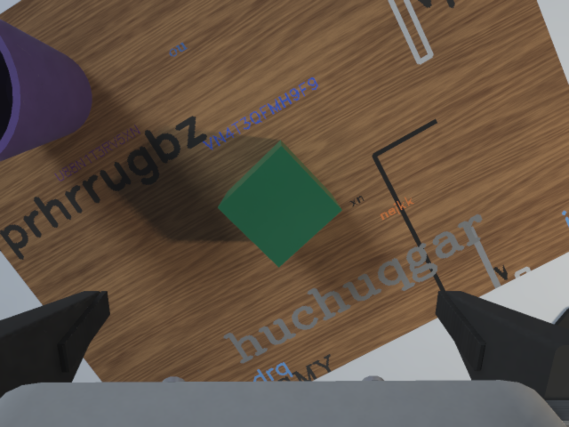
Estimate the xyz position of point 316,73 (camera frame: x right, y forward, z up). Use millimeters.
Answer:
(19, 253, 85)

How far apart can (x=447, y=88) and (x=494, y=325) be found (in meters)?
0.196

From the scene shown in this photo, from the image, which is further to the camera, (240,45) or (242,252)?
(242,252)

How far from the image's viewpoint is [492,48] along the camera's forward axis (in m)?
0.251

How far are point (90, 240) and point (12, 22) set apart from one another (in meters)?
0.137

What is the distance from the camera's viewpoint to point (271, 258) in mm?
230

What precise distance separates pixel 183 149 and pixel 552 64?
23.3cm

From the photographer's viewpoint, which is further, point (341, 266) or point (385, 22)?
point (341, 266)

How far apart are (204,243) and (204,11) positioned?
0.142m

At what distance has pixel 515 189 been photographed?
27.2 cm

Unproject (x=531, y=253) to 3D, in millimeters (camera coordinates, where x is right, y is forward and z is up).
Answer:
(168, 283, -27)

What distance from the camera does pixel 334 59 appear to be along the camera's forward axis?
251 mm

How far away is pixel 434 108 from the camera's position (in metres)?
0.259

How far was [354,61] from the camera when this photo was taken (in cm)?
25.1

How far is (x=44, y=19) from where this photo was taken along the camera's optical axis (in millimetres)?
243

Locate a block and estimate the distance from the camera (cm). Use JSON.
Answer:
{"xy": [279, 204], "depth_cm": 22.3}

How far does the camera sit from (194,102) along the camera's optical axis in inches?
10.06
